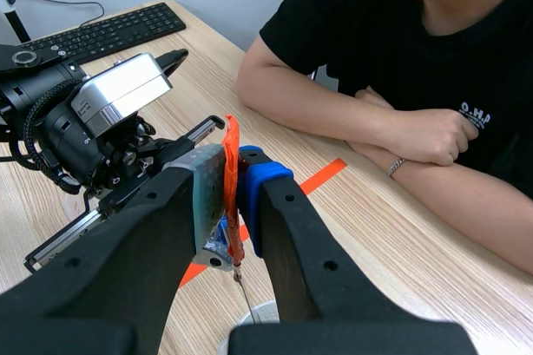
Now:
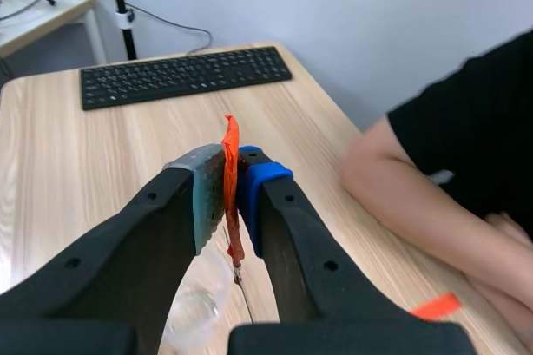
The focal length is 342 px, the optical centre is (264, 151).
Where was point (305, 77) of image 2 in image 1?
[197, 24]
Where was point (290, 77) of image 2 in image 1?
[184, 26]
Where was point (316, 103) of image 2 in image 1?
[211, 44]
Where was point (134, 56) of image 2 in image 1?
[28, 38]
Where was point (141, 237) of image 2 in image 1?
on the gripper
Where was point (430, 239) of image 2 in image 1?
[311, 120]
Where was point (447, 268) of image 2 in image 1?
[334, 143]
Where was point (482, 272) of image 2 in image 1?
[352, 133]
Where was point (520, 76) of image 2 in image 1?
out of view
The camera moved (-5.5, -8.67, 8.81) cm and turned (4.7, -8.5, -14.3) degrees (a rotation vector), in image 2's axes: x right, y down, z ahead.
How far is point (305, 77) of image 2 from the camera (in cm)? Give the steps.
Same point in image 1: (197, 24)
Lens distortion: small
With the camera's turn undone = (197, 24) rotated by (-4.7, 8.5, 14.3) degrees = (278, 50)
Disparity in x = 278 - 305 = -27 px
Pixels from centre = 278 - 264 = 14 px
Depth = (focal length * move right - pixels from centre * move ahead) / disparity = (342 * (-5.5) - 14 * 8.81) / (-27) = (-1881 - 123.34) / (-27) = -2004.34 / (-27) = 74.2 cm
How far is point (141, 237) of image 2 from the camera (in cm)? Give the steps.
Same point in image 1: it moves with the camera, so can't triangulate
Depth: about 7.5 cm
